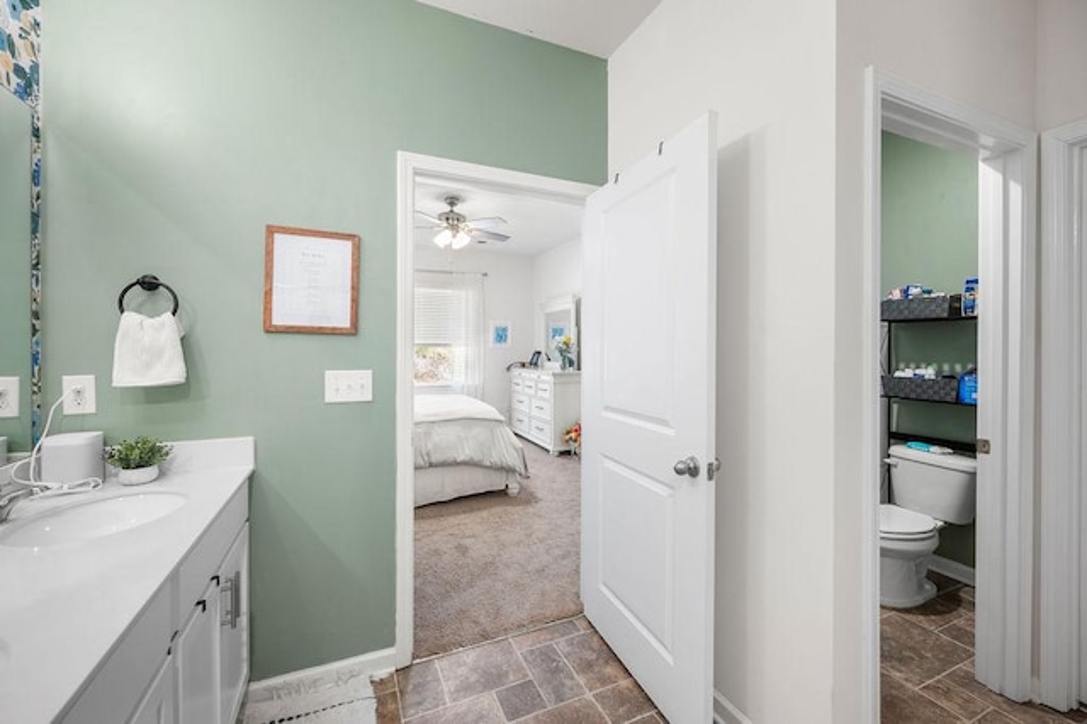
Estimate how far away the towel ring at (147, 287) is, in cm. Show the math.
Edge pixels: (116, 300), (179, 303)
True span ≈ 20.7 cm
Span in pixels = √((179 − 116)² + (303 − 300)²) = 63 px
Focal length ≈ 470 px
Depth = focal length × true span ÷ span in pixels = 470 × 20.7 ÷ 63 = 154.4 cm
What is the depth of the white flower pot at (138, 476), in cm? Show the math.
Edge pixels: (117, 478), (159, 473)
True span ≈ 13.2 cm
Span in pixels = √((159 − 117)² + (478 − 473)²) = 42 px
Depth = focal length × true span ÷ span in pixels = 470 × 13.2 ÷ 42 = 147.7 cm
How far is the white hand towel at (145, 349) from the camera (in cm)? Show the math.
Edge pixels: (130, 310), (130, 387)
True span ≈ 24.4 cm
Span in pixels = 387 − 310 = 77 px
Depth = focal length × true span ÷ span in pixels = 470 × 24.4 ÷ 77 = 148.9 cm
